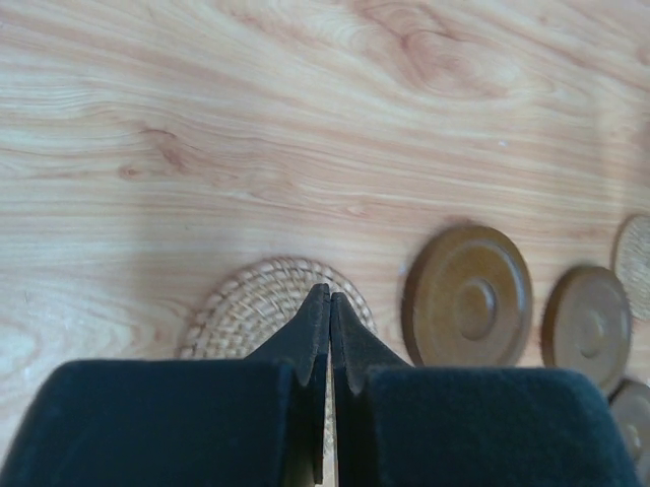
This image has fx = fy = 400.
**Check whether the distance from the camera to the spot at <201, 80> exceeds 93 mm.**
yes

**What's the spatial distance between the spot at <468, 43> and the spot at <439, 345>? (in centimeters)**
about 20.4 cm

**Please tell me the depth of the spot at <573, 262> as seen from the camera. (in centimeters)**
about 32.1 cm

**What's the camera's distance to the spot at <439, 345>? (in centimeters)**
about 24.2 cm

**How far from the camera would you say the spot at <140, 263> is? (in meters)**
about 0.174 m

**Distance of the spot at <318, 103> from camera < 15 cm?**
no

